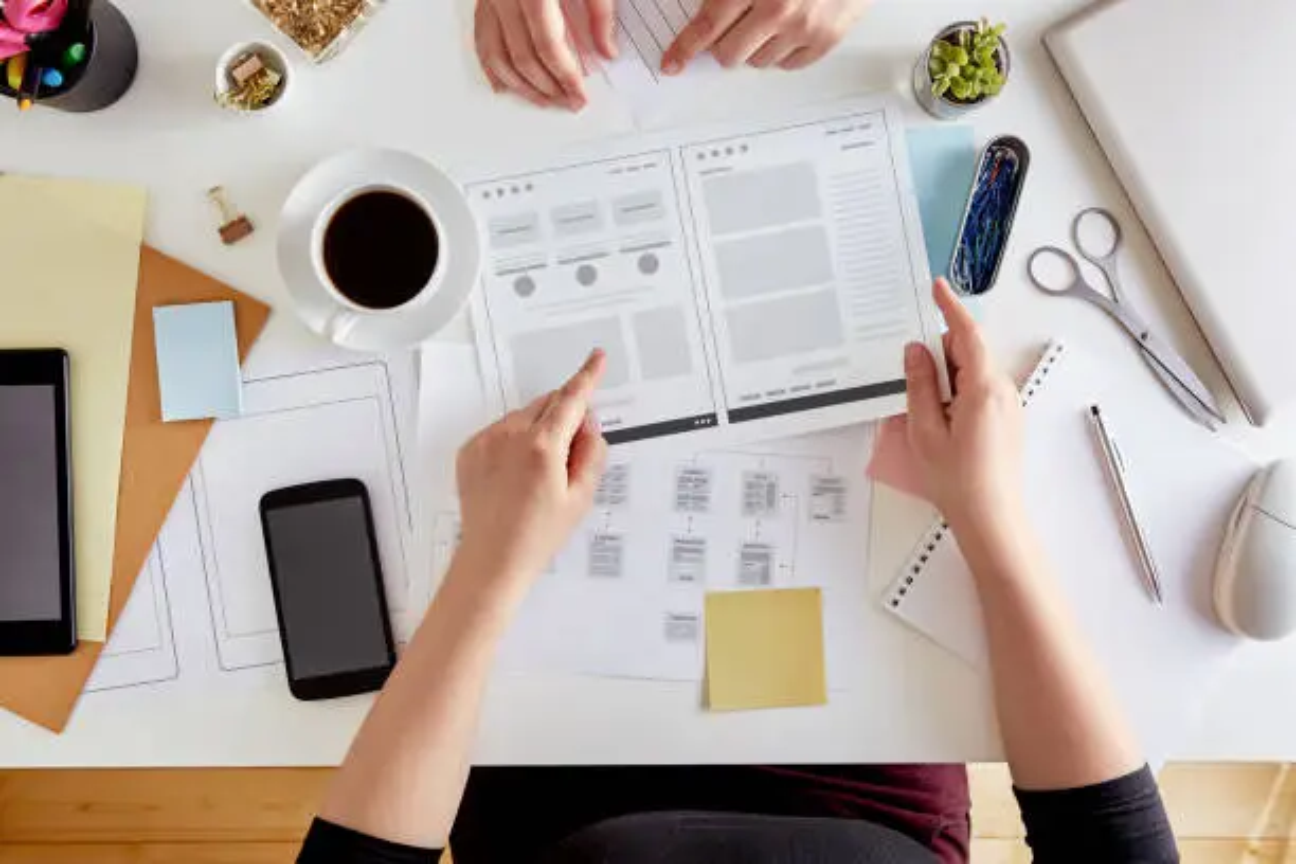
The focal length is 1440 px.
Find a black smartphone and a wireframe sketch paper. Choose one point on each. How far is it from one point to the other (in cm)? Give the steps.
Black smartphone: pixel (327, 589), depth ≈ 90.2 cm
Wireframe sketch paper: pixel (712, 274), depth ≈ 91.2 cm
Gap across the image ≈ 31.4 cm
Depth gap = 91.2 - 90.2 = 1.0 cm
Straight-line distance = sqrt(gap across the image^2 + depth gap^2) = sqrt(31.4^2 + 1.0^2) = 31.4 cm
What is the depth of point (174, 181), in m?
0.913
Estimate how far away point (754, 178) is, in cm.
91.3
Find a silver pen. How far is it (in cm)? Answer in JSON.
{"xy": [1125, 502], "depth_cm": 91.9}
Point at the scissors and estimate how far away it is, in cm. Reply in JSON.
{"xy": [1119, 306], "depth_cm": 92.4}
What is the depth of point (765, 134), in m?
0.914
